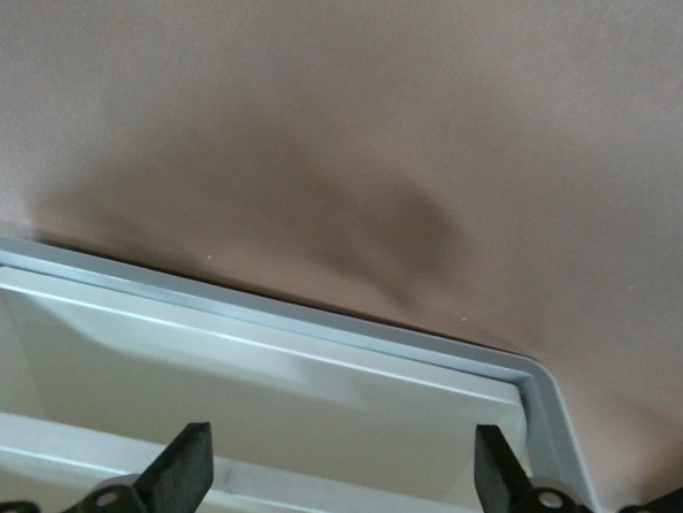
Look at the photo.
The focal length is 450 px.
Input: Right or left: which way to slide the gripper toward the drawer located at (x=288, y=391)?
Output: left
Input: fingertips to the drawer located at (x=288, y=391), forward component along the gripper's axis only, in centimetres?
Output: 6.1 centimetres
